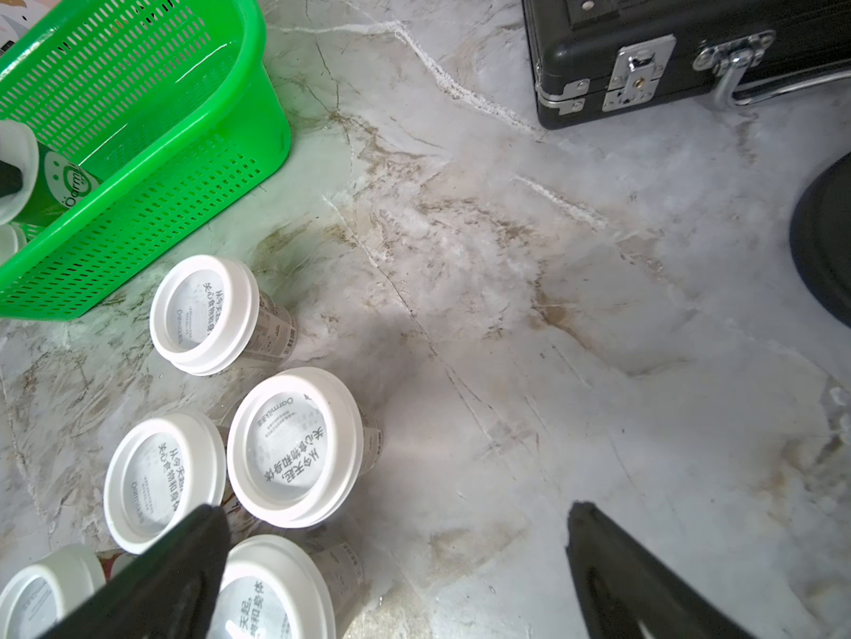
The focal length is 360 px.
Operator: Need depth of the chrome latch located at (640, 63) from the camera. No need to be exact.
Robot: 20 cm.
Operator: How far do I need to slide sideways to line up with the chrome latch located at (640, 63)? No need to be exact.
Robot: Right 14 cm.
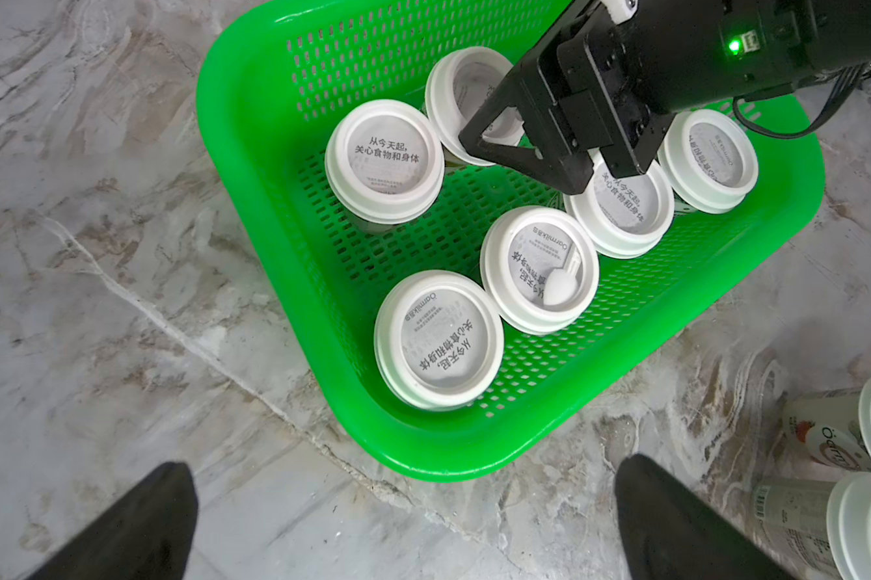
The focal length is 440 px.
Operator: Need depth of the green basket located at (343, 44) from the camera. No need to be exact.
Robot: 29 cm.
Operator: How far do I need to slide sideways to line up with the green basket located at (343, 44)? No need to be exact.
Robot: Left 4 cm.
